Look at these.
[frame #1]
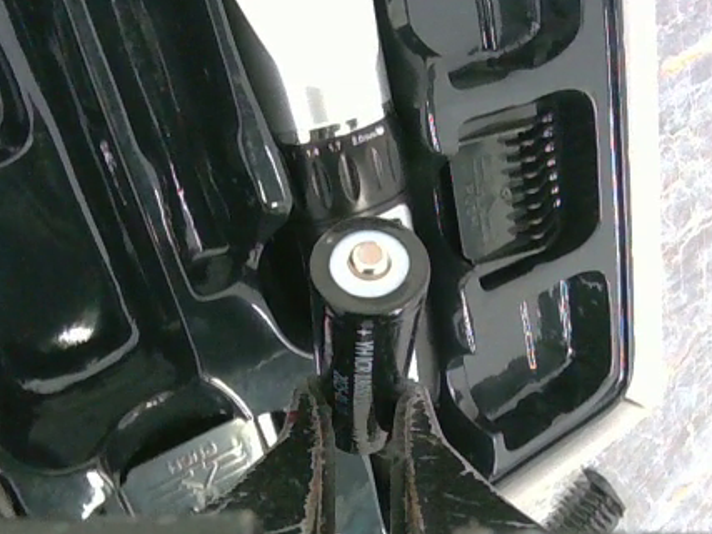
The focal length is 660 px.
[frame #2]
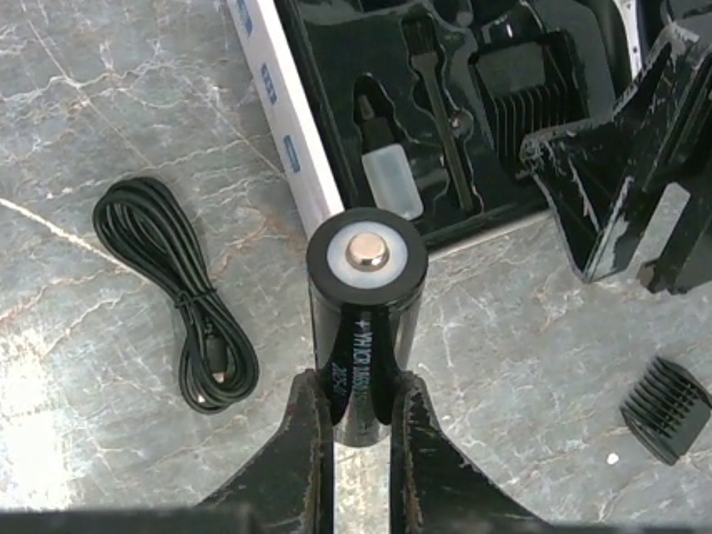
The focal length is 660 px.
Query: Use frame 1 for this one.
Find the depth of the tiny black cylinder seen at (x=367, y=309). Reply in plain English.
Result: Depth: 10.4 cm.
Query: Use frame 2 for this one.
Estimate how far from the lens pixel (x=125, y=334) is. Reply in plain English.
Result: Depth: 29.1 cm.
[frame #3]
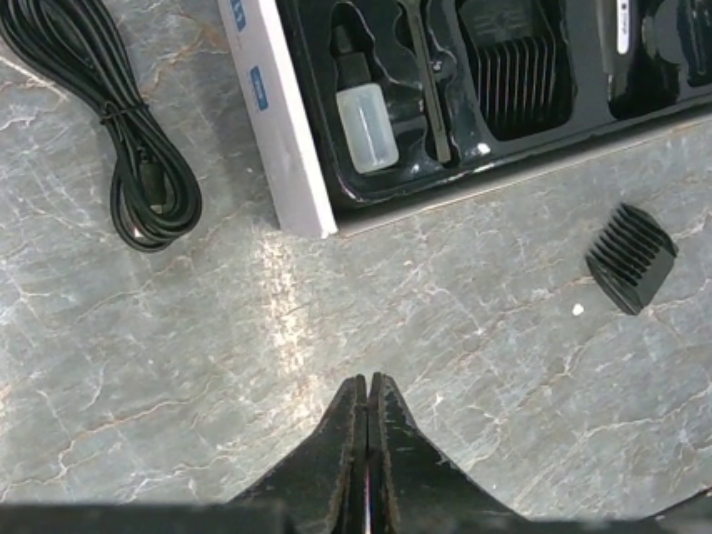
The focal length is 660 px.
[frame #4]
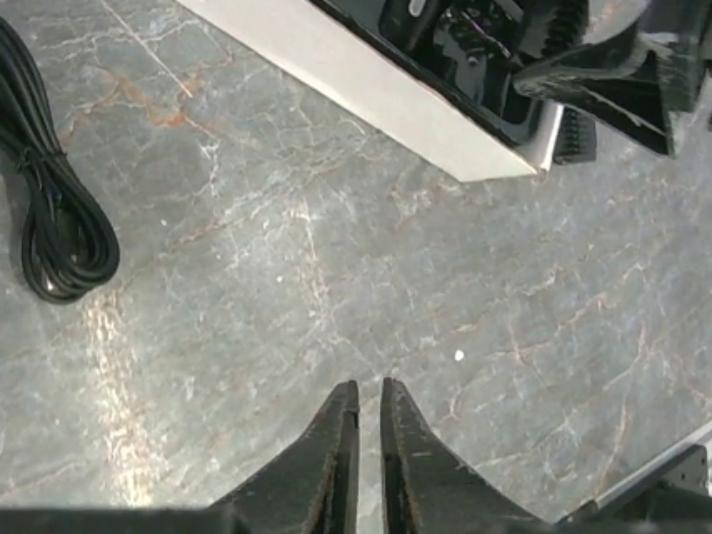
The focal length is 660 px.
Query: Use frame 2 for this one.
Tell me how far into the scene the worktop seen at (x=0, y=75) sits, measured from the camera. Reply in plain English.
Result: Roughly 27.6 cm.
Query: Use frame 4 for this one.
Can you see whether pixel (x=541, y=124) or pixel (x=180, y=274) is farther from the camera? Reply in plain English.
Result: Farther: pixel (x=541, y=124)
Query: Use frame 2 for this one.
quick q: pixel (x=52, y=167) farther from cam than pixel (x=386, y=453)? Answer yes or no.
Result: no
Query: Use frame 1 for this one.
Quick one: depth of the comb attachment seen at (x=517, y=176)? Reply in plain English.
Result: Looks like 19.9 cm.
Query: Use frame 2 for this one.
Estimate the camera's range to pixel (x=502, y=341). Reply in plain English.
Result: Its depth is about 34.7 cm.
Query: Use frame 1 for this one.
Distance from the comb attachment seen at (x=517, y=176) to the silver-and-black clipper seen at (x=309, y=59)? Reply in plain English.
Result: About 7.7 cm apart.
